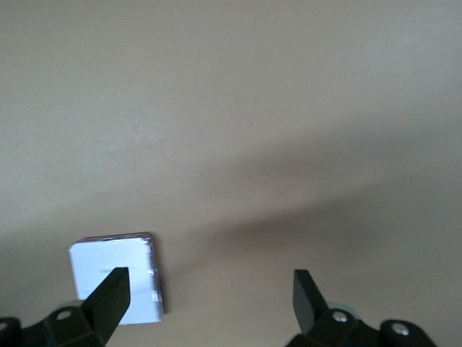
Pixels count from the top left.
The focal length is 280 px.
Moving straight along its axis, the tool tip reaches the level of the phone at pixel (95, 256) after 3.7 in.
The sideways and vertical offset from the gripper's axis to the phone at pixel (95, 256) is 4.6 in left and 1.1 in down.
